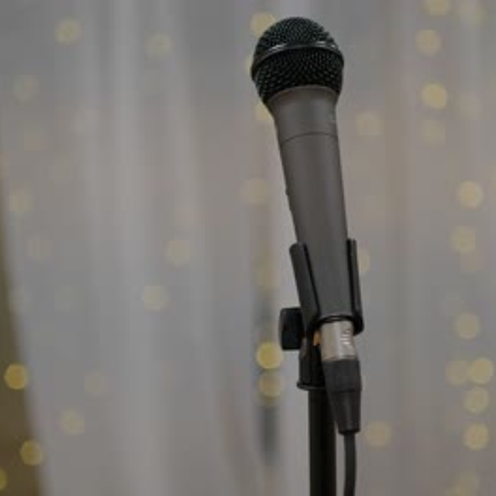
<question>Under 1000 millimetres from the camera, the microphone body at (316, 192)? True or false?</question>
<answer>True</answer>
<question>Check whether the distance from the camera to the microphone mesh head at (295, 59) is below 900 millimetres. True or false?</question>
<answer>True</answer>
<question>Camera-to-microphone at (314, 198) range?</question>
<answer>About 585 millimetres</answer>
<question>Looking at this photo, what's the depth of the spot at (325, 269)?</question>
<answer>About 575 millimetres</answer>
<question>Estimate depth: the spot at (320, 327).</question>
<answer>About 573 millimetres</answer>
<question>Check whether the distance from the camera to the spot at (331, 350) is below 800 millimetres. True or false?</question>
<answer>True</answer>
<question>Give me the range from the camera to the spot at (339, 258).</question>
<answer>About 578 millimetres</answer>
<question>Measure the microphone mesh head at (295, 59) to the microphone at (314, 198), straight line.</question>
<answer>About 85 millimetres</answer>
